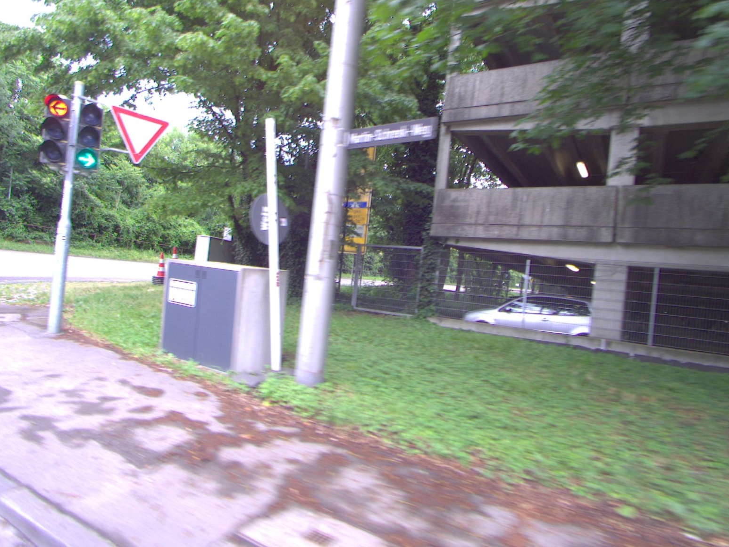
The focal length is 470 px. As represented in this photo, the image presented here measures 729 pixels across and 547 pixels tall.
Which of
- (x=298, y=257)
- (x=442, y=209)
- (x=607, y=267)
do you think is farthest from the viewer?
(x=298, y=257)

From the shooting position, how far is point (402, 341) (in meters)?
8.61

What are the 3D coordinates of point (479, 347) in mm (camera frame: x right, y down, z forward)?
(2052, 1276, 8316)

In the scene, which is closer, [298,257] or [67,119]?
[67,119]

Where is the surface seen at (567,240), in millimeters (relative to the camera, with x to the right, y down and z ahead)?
(4484, -696, 10360)

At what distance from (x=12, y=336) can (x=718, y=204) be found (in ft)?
39.9

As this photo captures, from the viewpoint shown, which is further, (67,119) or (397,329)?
(397,329)

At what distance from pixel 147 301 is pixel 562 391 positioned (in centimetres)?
838

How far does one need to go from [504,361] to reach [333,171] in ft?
13.5

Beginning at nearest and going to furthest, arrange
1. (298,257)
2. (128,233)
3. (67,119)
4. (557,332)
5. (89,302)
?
(67,119) → (89,302) → (557,332) → (298,257) → (128,233)

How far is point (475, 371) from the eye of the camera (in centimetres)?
646

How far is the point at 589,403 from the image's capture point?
5.38m

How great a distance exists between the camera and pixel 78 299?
9.17 meters

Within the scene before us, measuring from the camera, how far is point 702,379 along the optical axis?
7324 millimetres

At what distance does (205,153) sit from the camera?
10.6 meters

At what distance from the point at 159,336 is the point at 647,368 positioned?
8299 mm

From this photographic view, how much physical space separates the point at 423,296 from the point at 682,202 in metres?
5.85

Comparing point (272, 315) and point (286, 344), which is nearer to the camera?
point (272, 315)

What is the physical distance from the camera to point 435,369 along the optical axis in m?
6.21

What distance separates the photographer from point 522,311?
10932mm

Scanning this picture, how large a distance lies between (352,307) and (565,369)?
7.02 m

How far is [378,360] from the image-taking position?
6.54 meters

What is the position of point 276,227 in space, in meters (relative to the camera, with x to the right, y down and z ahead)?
(-1.05, -0.52, 5.52)
